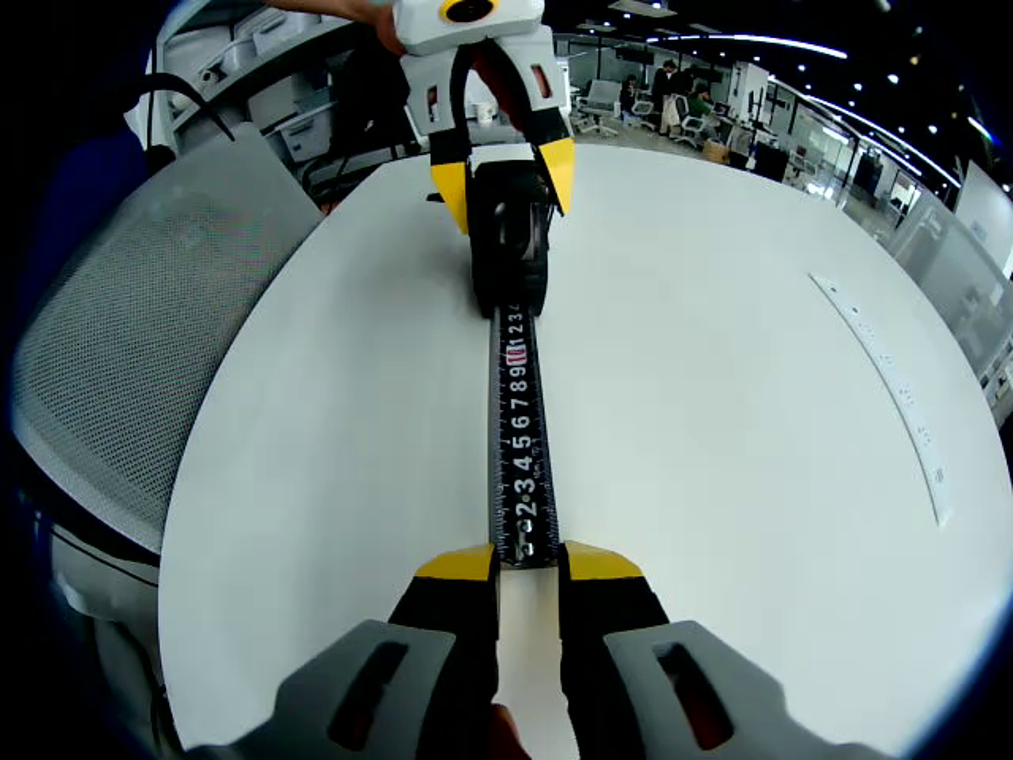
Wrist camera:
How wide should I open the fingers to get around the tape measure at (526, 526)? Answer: around 2.3 cm
